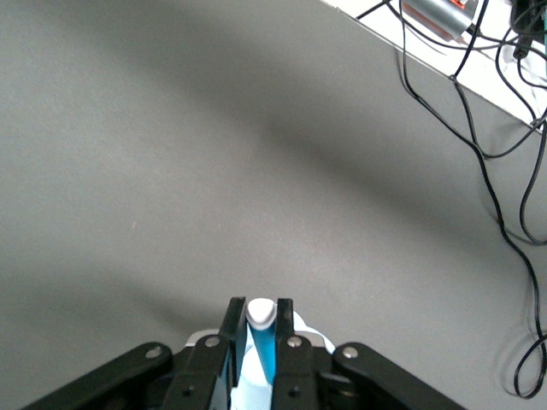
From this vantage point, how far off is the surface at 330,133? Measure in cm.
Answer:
Approximately 37.8 cm.
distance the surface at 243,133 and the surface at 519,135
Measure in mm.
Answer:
Approximately 357 mm.
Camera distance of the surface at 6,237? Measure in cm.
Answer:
Approximately 30.6 cm.
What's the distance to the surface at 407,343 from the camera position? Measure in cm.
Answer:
Approximately 35.7 cm.
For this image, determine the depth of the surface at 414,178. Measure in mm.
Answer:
Approximately 388 mm.
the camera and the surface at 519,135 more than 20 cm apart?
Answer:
Yes.
